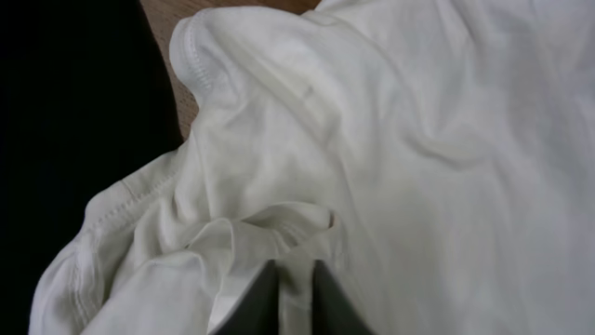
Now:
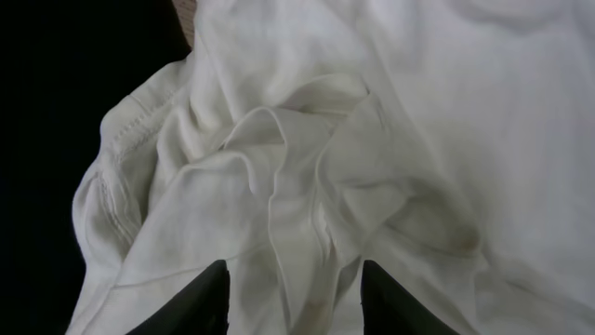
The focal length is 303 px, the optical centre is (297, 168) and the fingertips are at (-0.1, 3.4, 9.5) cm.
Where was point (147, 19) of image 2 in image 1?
[149, 108]
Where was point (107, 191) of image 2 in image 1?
[78, 271]
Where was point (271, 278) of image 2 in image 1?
out of view
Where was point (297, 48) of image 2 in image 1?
[276, 161]
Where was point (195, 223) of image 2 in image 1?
[148, 314]
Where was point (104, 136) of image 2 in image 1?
[89, 217]
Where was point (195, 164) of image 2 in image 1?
[159, 259]
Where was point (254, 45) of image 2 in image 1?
[240, 154]
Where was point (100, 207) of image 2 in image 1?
[67, 287]
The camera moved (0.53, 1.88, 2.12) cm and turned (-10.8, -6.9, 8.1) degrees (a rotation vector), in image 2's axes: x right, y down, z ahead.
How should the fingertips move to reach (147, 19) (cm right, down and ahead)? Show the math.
Match in image 1: (149, 108)
Lens distortion: small
With the camera's turn undone = (149, 108) rotated by (10.8, 6.9, -8.1) degrees = (175, 70)
Parallax in y = 70 − 19 = 51 px
Pixels from centre = 70 − 168 = -98 px
Depth = (focal length × move down − pixels from centre × move ahead) / parallax = (303 × 1.88 − (-98) × 2.12) / 51 = (569.64 − (-207.76)) / 51 = 777.4 / 51 = 15.2 cm
Right of the camera = (x − centre x) × depth / focal length = (147 − 297) × 15.2 / 303 = -7.5 cm
Down from the camera = (y − centre y) × depth / focal length = (19 − 168) × 15.2 / 303 = -7.5 cm
From the fingertips = (right, down, depth) − fingertips = (-7.5, -7.5, 15.2) − (-0.1, 3.4, 9.5) = (-7.4, -10.9, 5.7) cm
Between the fingers? no
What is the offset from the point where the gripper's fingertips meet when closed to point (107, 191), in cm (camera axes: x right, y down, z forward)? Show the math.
Match in image 1: (78, 271)
Lens distortion: small
With the camera's turn undone = (78, 271) rotated by (10.8, 6.9, -8.1) degrees = (149, 229)
Parallax in x = 149 − 107 = 42 px
Pixels from centre = 149 − 297 = -148 px
Depth = (focal length × move right − pixels from centre × move ahead) / parallax = (303 × 0.53 − (-148) × 2.12) / 42 = (160.59 − (-313.76)) / 42 = 474.35 / 42 = 11.3 cm
Right of the camera = (x − centre x) × depth / focal length = (107 − 297) × 11.3 / 303 = -7.1 cm
Down from the camera = (y − centre y) × depth / focal length = (191 − 168) × 11.3 / 303 = 0.9 cm
From the fingertips = (right, down, depth) − fingertips = (-7.1, 0.9, 11.3) − (-0.1, 3.4, 9.5) = (-7.0, -2.5, 1.8) cm
Between the fingers? no
